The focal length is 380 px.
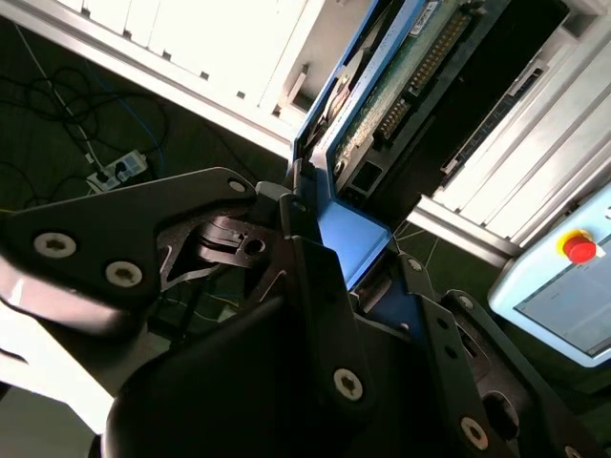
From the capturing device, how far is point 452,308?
12.0 cm

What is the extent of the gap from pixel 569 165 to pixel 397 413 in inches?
17.45

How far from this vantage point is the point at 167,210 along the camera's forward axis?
8.7 cm

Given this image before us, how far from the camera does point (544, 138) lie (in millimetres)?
394

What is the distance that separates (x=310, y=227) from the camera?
10.8 cm

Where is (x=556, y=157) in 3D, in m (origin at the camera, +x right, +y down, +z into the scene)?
(0.272, -0.075, 0.404)

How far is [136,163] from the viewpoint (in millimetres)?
1298

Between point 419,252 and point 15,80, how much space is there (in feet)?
4.943

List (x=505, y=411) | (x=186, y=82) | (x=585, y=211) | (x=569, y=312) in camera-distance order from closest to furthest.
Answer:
(x=505, y=411)
(x=186, y=82)
(x=585, y=211)
(x=569, y=312)

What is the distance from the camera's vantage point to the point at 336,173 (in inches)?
5.60

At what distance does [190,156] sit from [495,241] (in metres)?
1.070

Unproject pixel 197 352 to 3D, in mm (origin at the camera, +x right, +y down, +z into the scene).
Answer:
(-19, 22, 65)

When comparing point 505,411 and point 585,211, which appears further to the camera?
point 585,211

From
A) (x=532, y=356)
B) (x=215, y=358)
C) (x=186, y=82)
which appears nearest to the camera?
(x=215, y=358)

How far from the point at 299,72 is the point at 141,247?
0.326m

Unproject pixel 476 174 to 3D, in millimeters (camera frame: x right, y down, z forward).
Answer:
(191, -59, 417)

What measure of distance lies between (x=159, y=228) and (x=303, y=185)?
0.072 metres

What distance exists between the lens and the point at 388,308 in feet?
0.377

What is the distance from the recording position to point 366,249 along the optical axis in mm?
129

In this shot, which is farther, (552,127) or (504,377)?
(552,127)

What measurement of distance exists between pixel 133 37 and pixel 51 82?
107.7 centimetres

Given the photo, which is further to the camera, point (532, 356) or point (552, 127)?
point (532, 356)

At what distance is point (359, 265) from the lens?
0.433ft
